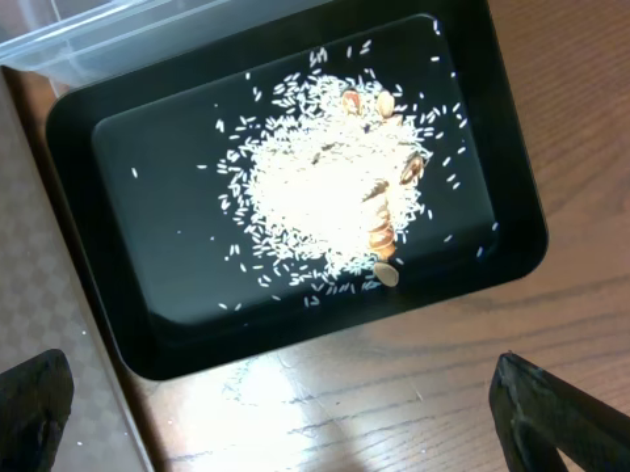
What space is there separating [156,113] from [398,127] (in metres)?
0.164

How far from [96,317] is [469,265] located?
0.265 m

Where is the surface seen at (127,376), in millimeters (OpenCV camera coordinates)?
(-138, 104, 302)

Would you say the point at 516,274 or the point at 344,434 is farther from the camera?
the point at 344,434

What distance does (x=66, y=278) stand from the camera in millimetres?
289

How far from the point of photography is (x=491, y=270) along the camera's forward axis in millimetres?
290

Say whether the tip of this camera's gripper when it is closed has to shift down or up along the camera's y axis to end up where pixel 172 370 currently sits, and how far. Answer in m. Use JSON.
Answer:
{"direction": "down", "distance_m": 0.054}

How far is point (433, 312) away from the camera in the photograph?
30.8cm

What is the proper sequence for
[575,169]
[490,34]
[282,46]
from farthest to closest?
[575,169] → [282,46] → [490,34]

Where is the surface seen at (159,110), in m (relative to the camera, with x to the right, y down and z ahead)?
(-0.107, -0.086, 0.282)

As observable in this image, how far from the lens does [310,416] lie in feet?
1.022

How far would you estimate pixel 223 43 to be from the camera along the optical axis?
10.03 inches

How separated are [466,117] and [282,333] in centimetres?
19.1

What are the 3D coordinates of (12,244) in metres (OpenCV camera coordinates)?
(-0.217, 0.006, 0.285)

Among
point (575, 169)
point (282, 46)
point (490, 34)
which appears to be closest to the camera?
point (490, 34)

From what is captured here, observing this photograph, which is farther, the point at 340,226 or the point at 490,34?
the point at 340,226

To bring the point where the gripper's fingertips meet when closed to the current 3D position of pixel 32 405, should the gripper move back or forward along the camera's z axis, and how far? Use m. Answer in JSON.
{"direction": "back", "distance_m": 0.018}

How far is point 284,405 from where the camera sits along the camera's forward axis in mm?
310

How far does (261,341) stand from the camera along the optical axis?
28.3cm

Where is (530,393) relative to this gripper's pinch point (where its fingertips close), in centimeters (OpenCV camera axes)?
(5.0, -0.4, -0.9)

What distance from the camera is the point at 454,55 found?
0.289m

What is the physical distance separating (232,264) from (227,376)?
0.084m

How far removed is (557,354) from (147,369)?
283 mm

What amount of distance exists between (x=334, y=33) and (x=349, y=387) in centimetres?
24.4

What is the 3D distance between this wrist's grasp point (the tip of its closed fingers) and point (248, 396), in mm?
232

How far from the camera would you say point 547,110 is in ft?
0.980

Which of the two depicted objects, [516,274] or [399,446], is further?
[399,446]
